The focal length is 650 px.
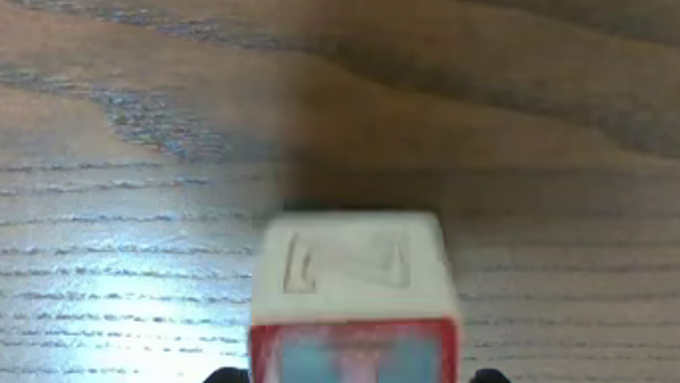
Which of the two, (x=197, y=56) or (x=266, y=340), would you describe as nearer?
(x=266, y=340)

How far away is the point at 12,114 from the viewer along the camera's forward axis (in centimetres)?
11.9

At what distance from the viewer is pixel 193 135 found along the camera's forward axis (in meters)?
0.120

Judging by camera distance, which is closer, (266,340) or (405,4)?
(266,340)

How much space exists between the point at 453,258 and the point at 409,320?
0.138 ft

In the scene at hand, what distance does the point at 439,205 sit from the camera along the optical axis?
12.3cm

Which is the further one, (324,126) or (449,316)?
(324,126)

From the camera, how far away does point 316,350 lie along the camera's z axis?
0.086 metres

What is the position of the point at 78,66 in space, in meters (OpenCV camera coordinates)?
(-0.048, -0.023, 0.117)

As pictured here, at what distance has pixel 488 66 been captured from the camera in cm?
11.7

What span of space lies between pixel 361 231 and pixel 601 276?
0.052 m

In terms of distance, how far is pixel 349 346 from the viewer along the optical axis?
0.282ft

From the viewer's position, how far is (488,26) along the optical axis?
11.6cm

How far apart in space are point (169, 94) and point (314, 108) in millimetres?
27

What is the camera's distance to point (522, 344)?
12.9 centimetres

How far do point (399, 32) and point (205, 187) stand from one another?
4.6 centimetres

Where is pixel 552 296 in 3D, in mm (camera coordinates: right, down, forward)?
(42, 21, 127)

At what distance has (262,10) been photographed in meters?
0.115

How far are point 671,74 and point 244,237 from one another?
0.086 metres

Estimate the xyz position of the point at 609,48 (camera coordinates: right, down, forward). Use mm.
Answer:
(50, -26, 116)
